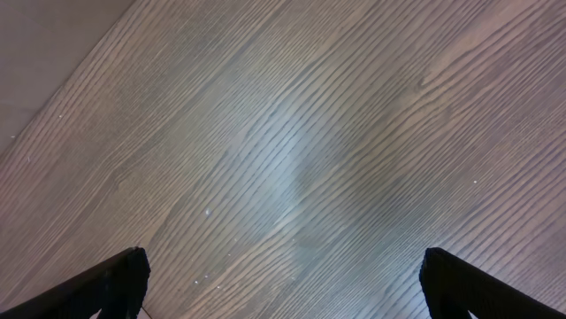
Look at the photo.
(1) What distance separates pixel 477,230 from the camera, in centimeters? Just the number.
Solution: 36.8
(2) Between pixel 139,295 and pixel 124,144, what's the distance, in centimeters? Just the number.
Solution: 38.9
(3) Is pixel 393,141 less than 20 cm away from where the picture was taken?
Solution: no
